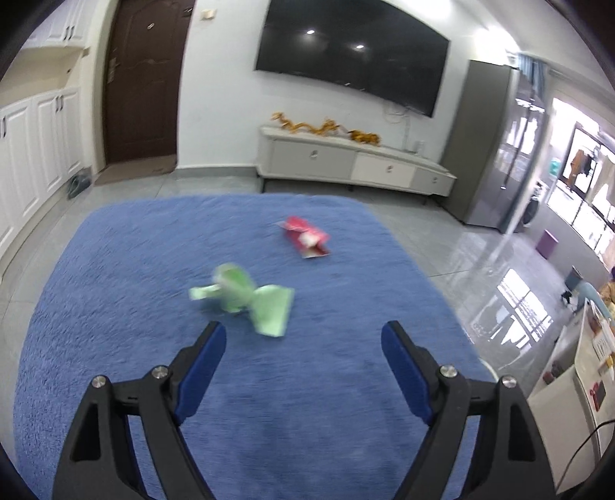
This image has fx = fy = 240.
which one closer to camera, the spot at pixel <383, 382> or the spot at pixel <150, 152>? The spot at pixel <383, 382>.
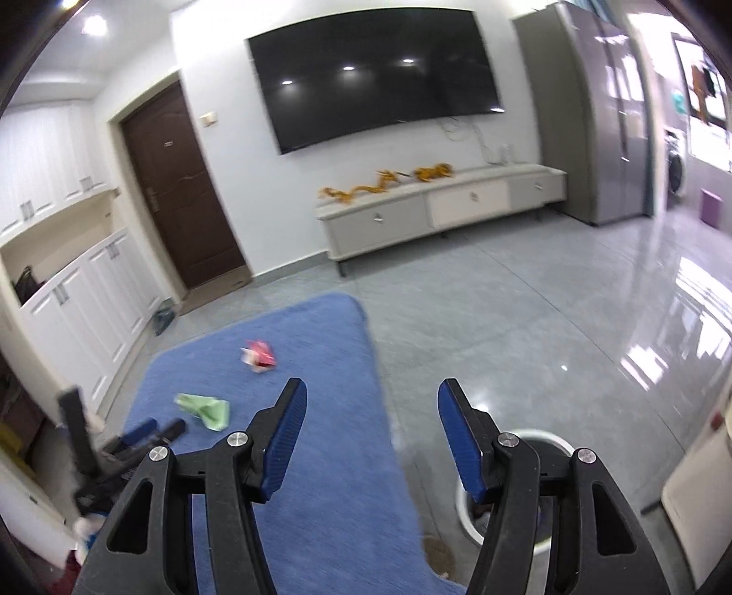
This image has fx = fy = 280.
which one closer to camera, the spot at pixel <390, 121> or the spot at pixel <144, 241>? The spot at pixel <390, 121>.
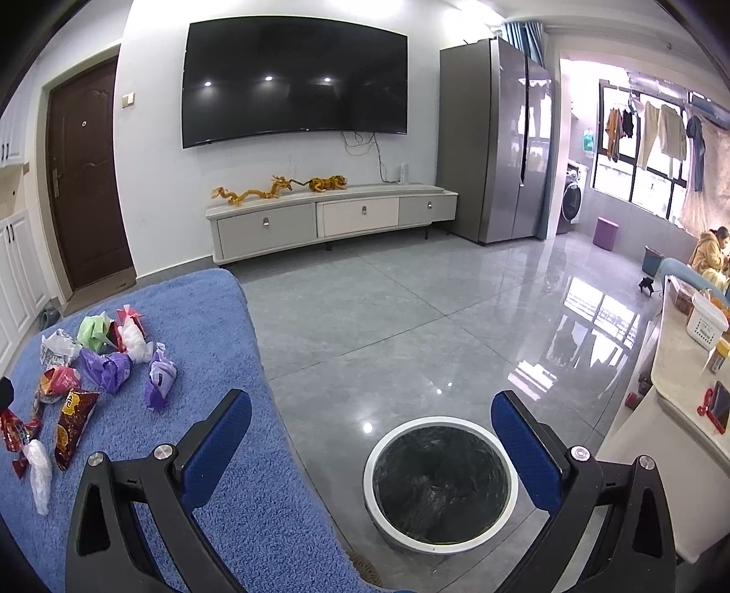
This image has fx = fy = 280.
which one closer to camera, the spot at pixel <372, 271> or the spot at pixel <521, 186>? The spot at pixel <372, 271>.
